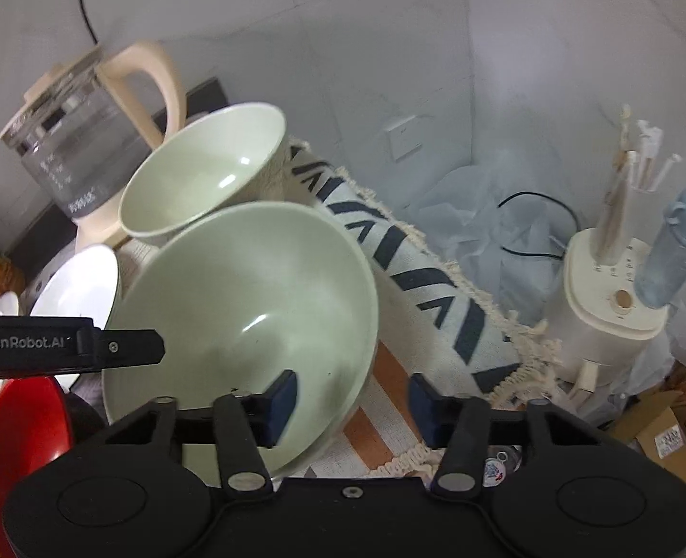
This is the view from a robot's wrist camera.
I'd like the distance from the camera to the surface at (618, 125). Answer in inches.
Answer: It's 17.9 inches away.
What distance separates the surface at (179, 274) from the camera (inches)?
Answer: 7.7 inches from the camera.
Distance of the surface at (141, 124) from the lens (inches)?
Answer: Roughly 11.8 inches.
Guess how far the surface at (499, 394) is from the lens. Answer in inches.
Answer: Depth: 7.1 inches.
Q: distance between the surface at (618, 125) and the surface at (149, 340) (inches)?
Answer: Somewhere around 28.7 inches.
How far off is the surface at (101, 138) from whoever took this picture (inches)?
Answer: It's 10.4 inches away.
